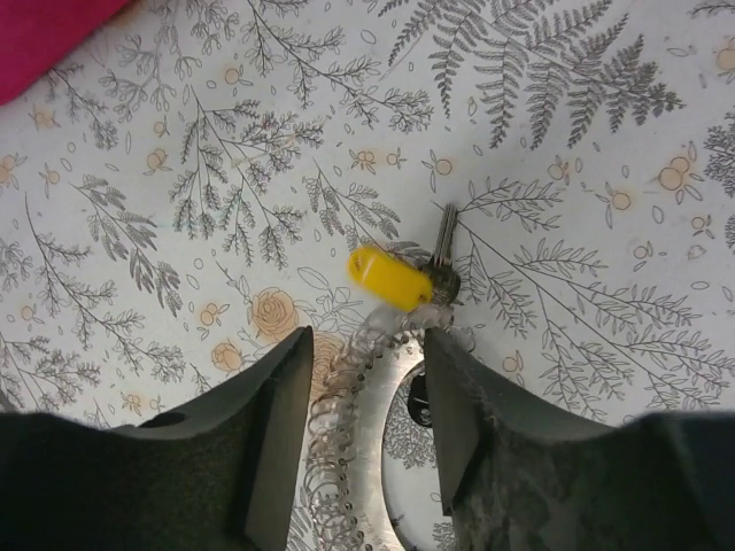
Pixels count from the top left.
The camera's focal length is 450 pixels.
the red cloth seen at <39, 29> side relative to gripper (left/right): Left.
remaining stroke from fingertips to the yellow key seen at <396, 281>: 68 mm.
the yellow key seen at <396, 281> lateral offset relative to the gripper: Right 13 mm.
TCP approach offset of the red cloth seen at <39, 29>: 205 mm.
